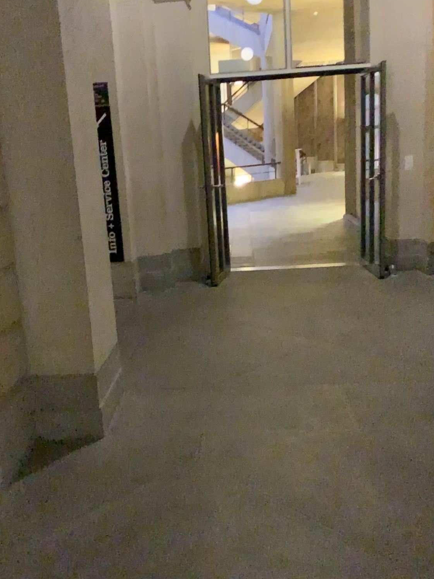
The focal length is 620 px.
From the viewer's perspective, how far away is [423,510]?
2.43 metres

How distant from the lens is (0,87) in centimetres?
286

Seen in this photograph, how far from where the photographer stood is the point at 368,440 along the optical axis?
3012 mm

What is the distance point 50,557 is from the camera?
2.28 metres

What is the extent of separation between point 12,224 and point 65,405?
0.97m

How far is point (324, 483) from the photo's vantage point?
2654 millimetres

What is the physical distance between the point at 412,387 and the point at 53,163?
2321 mm

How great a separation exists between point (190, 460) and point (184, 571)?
775 mm

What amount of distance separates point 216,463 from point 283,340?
1.81 meters

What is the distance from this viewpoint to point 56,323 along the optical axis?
3.14 metres

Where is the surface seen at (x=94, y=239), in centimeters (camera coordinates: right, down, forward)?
(-64, -26, 321)

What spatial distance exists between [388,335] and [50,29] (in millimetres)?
3052

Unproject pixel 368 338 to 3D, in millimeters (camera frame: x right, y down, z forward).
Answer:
(1090, 351, 4491)

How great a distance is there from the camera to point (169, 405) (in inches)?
141

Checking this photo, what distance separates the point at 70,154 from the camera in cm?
301

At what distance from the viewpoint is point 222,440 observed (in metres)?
3.11

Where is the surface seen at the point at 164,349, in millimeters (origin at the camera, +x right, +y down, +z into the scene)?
(-386, 441, 4536)
